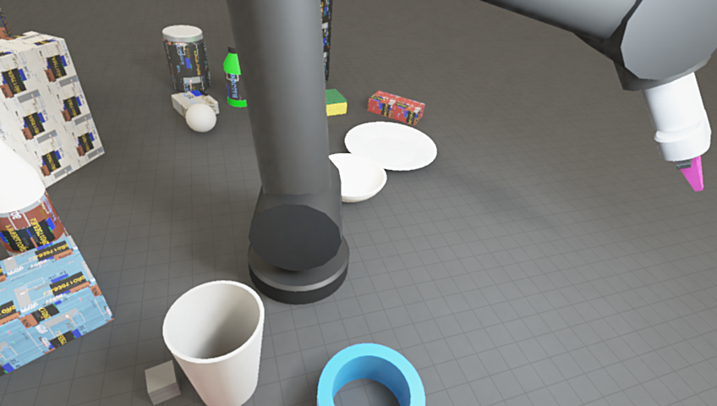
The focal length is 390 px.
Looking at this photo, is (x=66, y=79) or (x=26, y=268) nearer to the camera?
(x=26, y=268)

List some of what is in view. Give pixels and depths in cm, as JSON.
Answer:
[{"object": "block", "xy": [162, 382], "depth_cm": 38.3}, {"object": "ball", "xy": [200, 117], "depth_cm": 76.7}, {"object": "plate", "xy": [391, 145], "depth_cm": 82.9}]

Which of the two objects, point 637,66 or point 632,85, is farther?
point 632,85

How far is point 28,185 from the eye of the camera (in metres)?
0.42

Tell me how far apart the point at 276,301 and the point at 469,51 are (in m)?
1.26

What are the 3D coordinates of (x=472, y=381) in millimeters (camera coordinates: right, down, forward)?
(129, 201, 443)

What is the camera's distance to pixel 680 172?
0.87 m

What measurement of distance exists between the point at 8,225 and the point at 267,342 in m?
0.31

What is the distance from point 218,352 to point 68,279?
0.582 ft

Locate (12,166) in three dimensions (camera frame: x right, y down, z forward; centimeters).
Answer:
(-36.1, -3.8, 40.9)

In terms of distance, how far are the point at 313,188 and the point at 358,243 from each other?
19.6 centimetres

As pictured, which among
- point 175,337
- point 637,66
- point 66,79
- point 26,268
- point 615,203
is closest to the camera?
point 175,337

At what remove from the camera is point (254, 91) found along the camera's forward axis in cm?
35.5

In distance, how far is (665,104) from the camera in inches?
16.93

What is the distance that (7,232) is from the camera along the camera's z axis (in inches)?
17.01

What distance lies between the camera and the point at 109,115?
820 mm

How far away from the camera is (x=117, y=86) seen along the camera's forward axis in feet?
3.04

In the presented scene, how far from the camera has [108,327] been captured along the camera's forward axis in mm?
450
